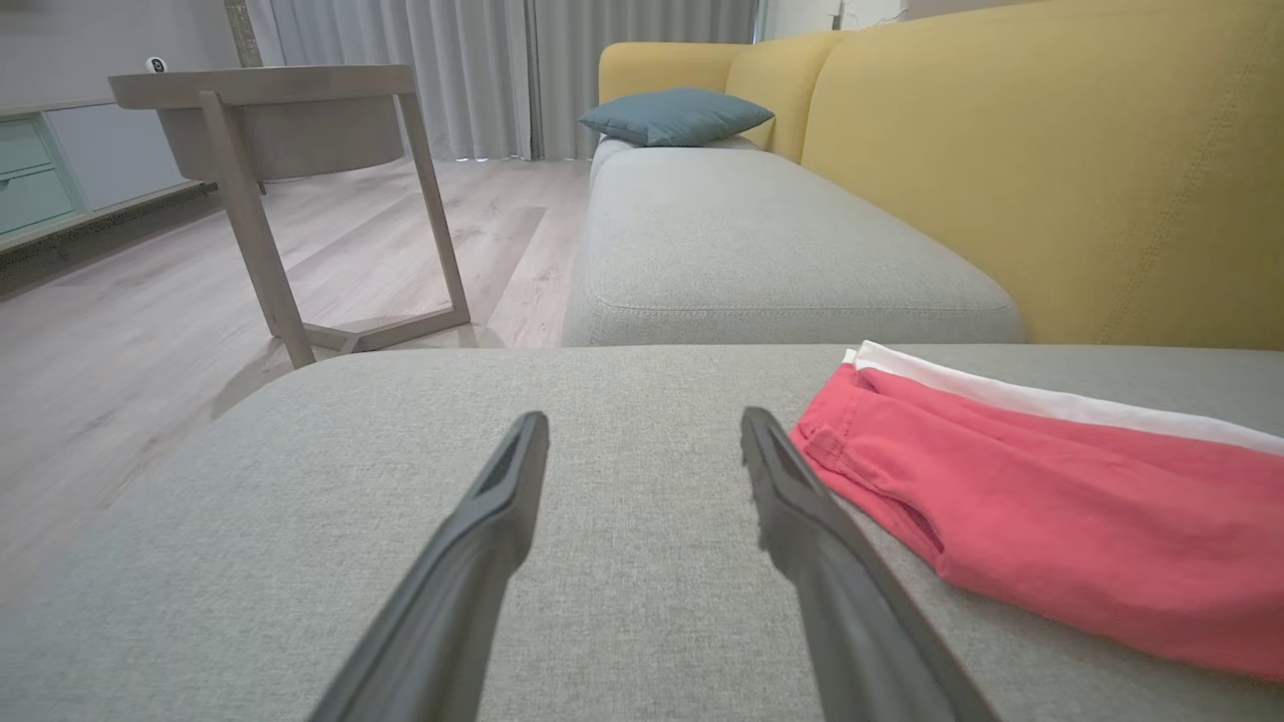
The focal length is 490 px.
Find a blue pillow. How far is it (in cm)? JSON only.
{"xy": [684, 116], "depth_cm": 148.7}
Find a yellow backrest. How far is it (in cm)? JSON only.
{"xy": [1058, 128], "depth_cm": 57.5}
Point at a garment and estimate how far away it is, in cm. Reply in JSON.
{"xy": [1107, 524], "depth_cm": 17.4}
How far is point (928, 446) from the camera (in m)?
0.23
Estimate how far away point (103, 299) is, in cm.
135.1
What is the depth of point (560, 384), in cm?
34.0
